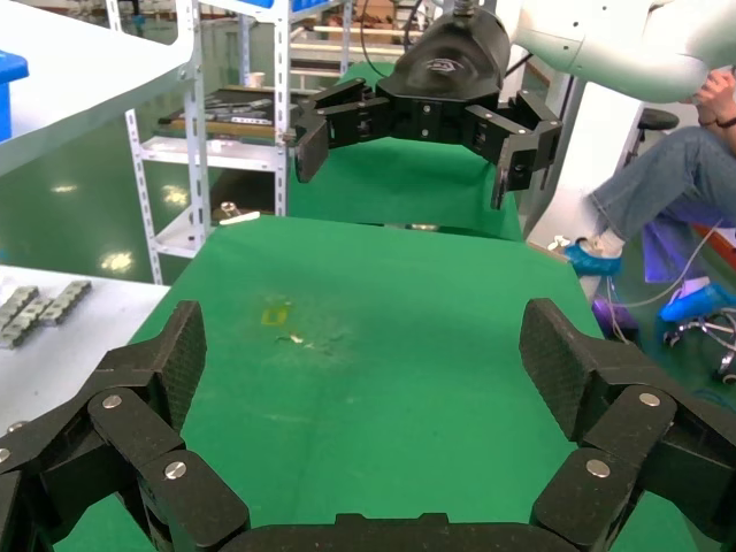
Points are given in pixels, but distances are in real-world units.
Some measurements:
Compute the norm of the vector from the point at (533, 457) to the point at (481, 45).
Answer:
15.2 inches
camera to the point at (443, 250) distance pls
Answer:
About 33.9 inches.
What's the range from the camera to the point at (533, 457)?
Answer:
It's 20.1 inches away.
Report the depth value at the point at (481, 45).
Answer:
It's roughly 13.6 inches from the lens.
Figure out whether the point at (592, 277) or the point at (443, 403) is nearer the camera.
Answer:
The point at (443, 403).
Out of the point at (7, 406) and the point at (706, 286), which one is the farther away?
Answer:
The point at (706, 286) is more distant.
